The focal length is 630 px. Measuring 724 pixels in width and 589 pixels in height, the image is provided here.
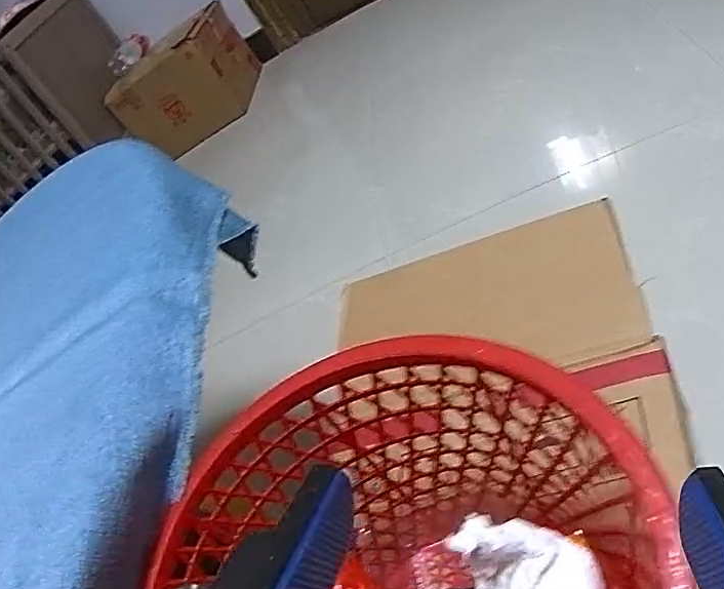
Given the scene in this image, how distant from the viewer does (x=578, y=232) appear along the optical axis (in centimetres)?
42.9

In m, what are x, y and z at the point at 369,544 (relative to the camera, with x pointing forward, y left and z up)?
(0.343, 0.000, -0.142)

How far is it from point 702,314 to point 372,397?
0.718 meters

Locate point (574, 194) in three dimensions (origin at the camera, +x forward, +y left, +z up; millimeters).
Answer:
(1122, -393, 190)

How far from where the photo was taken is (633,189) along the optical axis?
41.26 inches

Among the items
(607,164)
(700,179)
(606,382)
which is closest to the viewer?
(606,382)

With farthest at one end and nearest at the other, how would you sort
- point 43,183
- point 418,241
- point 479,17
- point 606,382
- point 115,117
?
point 115,117
point 479,17
point 418,241
point 43,183
point 606,382

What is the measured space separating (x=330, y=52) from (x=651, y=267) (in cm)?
171.4

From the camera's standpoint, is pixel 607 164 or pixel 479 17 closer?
pixel 607 164

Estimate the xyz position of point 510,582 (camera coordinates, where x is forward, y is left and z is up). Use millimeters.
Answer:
(228, -55, -115)

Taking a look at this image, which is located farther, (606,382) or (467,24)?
(467,24)

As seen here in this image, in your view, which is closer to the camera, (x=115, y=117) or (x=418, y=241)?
(x=418, y=241)

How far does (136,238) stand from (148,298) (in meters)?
0.076

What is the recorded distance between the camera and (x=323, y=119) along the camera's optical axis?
6.238 feet

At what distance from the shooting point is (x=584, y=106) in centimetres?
127.2

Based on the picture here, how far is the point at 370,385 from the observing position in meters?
0.293

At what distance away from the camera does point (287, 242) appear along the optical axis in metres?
1.553

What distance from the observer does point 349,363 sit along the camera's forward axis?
0.289 m

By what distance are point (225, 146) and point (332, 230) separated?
931mm

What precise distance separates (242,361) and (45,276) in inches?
34.67

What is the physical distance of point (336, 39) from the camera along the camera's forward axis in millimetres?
2350

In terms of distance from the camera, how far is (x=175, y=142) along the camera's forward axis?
92.25 inches

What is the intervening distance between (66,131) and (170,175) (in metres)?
1.930
